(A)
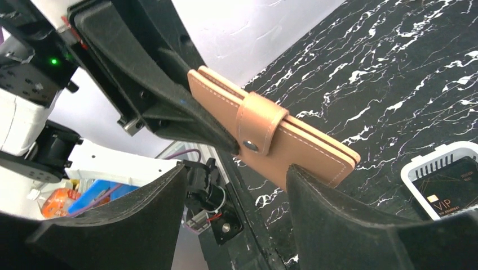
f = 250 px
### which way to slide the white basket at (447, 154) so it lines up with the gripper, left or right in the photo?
left

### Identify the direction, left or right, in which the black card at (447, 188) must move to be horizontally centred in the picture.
left

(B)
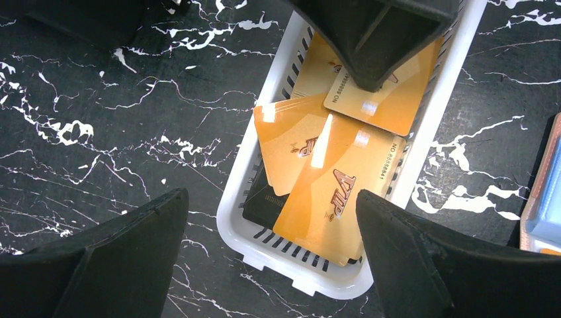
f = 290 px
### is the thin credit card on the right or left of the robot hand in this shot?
right

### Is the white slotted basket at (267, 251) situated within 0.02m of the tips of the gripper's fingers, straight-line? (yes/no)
no

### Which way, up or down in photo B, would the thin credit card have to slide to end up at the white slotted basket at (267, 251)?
down

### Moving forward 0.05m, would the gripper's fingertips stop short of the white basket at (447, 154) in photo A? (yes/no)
yes

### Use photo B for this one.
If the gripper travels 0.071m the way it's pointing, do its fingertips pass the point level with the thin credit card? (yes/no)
yes

